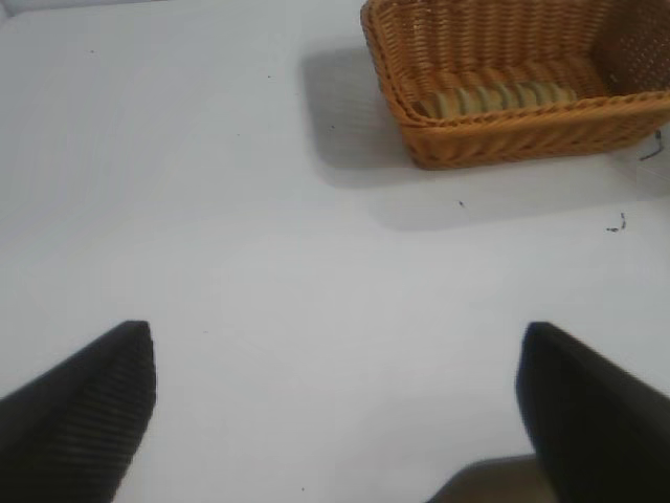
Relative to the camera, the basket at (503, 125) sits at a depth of 37.5 cm.
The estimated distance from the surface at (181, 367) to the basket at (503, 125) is 27.0 cm.
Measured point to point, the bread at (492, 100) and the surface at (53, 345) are 39.1 cm apart.
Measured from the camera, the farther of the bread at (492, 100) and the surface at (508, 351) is the bread at (492, 100).
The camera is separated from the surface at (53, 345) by 36.3 cm.
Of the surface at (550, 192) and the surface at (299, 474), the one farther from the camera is the surface at (550, 192).
